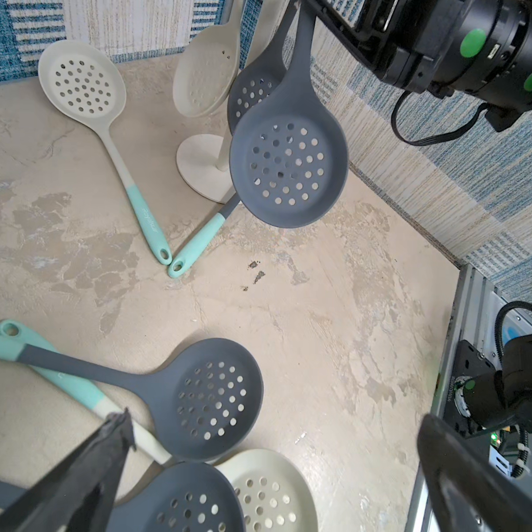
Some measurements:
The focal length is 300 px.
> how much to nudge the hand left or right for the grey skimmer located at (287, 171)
right by 11 millimeters
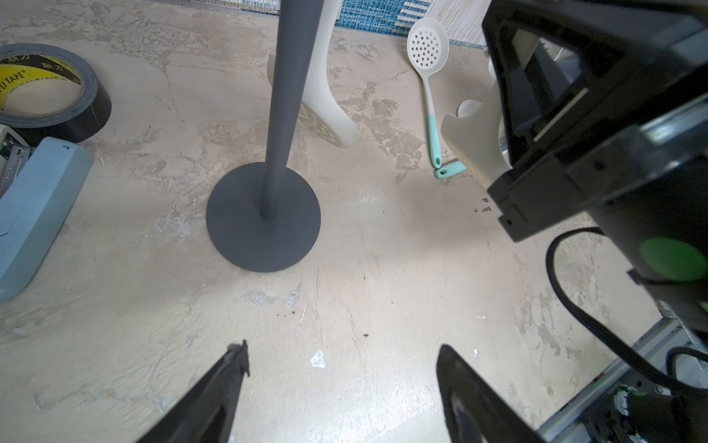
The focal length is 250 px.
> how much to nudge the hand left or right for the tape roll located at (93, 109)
left by 267 millimeters
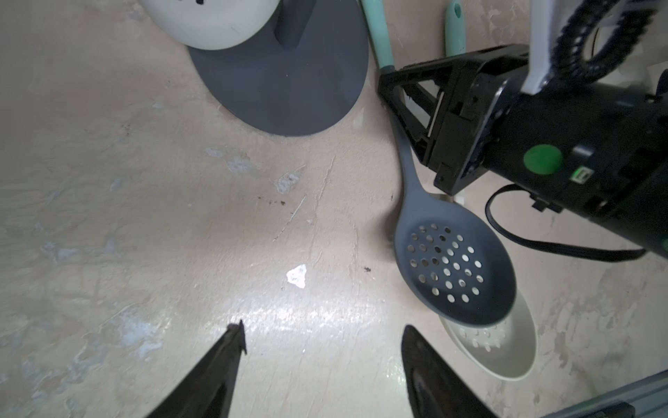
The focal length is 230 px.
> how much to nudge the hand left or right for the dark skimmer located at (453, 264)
right by 113 millimeters
